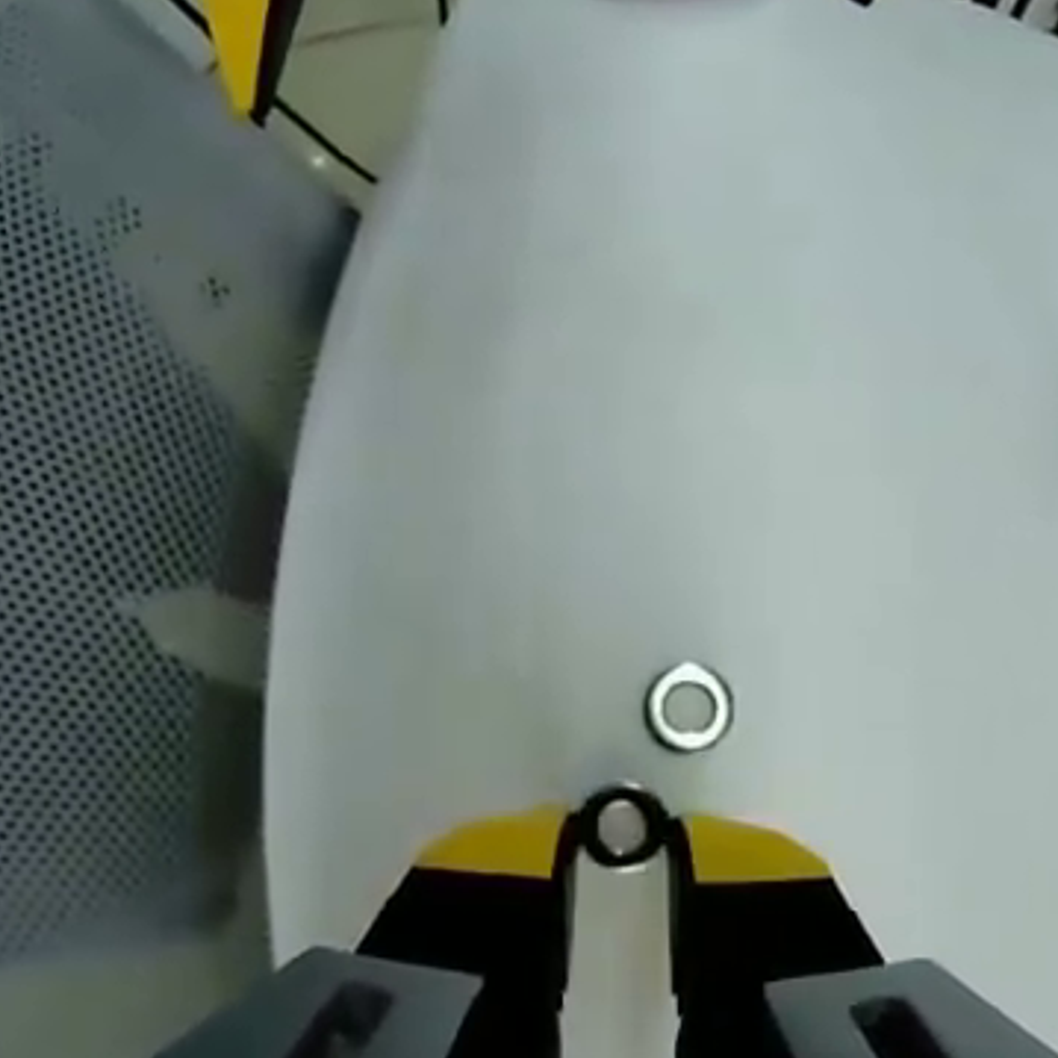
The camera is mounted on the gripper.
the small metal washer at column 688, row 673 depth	130 millimeters
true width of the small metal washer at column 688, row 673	18 millimeters
